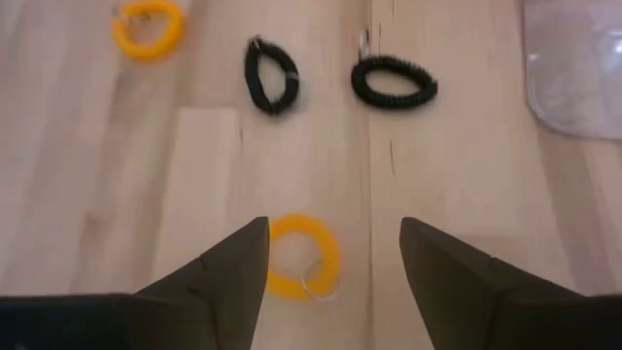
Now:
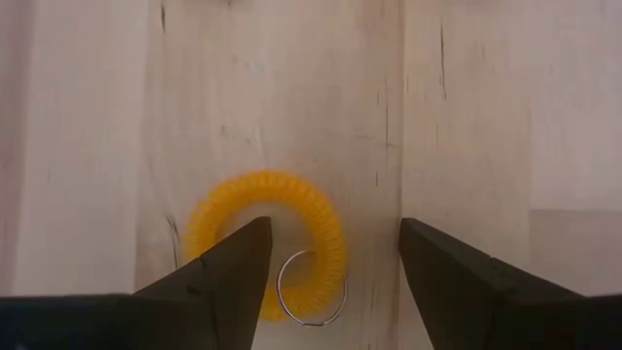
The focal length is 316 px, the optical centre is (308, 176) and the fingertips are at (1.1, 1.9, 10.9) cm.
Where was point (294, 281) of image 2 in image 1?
[310, 277]
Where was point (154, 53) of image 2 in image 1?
[237, 155]
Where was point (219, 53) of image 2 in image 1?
[270, 153]
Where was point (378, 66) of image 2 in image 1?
[356, 160]
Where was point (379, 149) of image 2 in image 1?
[358, 205]
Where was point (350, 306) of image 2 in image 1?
[343, 289]
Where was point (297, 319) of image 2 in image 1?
[314, 294]
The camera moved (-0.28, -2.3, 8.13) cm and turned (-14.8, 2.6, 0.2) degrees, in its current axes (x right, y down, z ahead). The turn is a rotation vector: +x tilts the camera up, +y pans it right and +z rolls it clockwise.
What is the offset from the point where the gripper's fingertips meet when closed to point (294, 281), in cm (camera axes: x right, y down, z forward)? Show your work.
Same point in image 1: (310, 277)
Lens distortion: small
Without the rotation = (310, 277) rotated by (14.8, -2.6, -0.2) degrees = (296, 192)
Disparity in y = 192 - 281 = -89 px
Pixels from centre = 192 - 176 = 16 px
Depth = (focal length * move down - pixels from centre * move ahead) / disparity = (316 * (-2.3) - 16 * 8.13) / (-89) = (-726.8 - 130.08) / (-89) = -856.88 / (-89) = 9.6 cm
Right of the camera = (x - centre x) * depth / focal length = (294 - 308) * 9.6 / 316 = -0.4 cm
Down from the camera = (y - centre y) * depth / focal length = (281 - 176) * 9.6 / 316 = 3.2 cm
Offset = (right, down, depth) - fingertips = (-0.4, 3.2, 9.6) - (1.1, 1.9, 10.9) = (-1.5, 1.3, -1.3) cm
Between the fingers? yes
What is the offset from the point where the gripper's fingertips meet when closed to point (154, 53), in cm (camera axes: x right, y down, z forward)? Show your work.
Same point in image 1: (237, 155)
Lens distortion: small
Without the rotation = (237, 155) rotated by (14.8, -2.6, -0.2) degrees = (217, 69)
Disparity in x = 217 - 154 = 63 px
Pixels from centre = 217 - 308 = -91 px
Depth = (focal length * move right - pixels from centre * move ahead) / disparity = (316 * (-0.28) - (-91) * 8.13) / 63 = (-88.48 - (-739.83)) / 63 = 651.35 / 63 = 10.3 cm
Right of the camera = (x - centre x) * depth / focal length = (154 - 308) * 10.3 / 316 = -5.0 cm
Down from the camera = (y - centre y) * depth / focal length = (53 - 176) * 10.3 / 316 = -4.0 cm
Offset = (right, down, depth) - fingertips = (-5.0, -4.0, 10.3) - (1.1, 1.9, 10.9) = (-6.1, -5.9, -0.6) cm
Between the fingers? no
